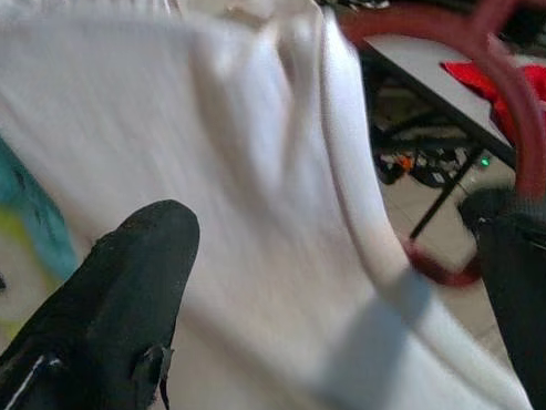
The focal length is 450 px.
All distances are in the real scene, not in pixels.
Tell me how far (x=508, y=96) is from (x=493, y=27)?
1.8cm

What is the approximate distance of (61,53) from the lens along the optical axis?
15.6 cm

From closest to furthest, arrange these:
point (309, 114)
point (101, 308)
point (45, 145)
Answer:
point (101, 308), point (309, 114), point (45, 145)

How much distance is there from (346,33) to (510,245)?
6.9cm

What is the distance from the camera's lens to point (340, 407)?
12.9 centimetres

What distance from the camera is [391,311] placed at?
0.415 ft

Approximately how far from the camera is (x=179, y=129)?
0.469 ft

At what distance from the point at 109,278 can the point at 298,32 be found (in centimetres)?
8.3

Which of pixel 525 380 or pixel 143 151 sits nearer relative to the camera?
pixel 525 380

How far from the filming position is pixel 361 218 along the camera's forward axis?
12.4cm

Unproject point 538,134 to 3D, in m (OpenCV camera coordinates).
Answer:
(0.068, -0.018, 0.111)

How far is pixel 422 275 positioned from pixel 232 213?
5.9 cm

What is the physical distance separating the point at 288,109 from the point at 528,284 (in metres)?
0.07

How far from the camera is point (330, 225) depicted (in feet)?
0.42

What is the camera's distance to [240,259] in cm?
13.9

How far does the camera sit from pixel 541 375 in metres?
0.08

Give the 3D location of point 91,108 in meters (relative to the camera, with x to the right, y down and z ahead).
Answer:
(-0.061, -0.033, 0.154)

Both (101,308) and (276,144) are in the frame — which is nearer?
(101,308)

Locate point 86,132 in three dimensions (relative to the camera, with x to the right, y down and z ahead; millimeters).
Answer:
(-63, -25, 155)

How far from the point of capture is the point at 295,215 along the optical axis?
0.424 ft

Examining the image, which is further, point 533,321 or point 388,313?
point 388,313

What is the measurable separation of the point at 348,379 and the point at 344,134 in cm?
7.0

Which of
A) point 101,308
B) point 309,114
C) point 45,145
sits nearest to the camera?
point 101,308
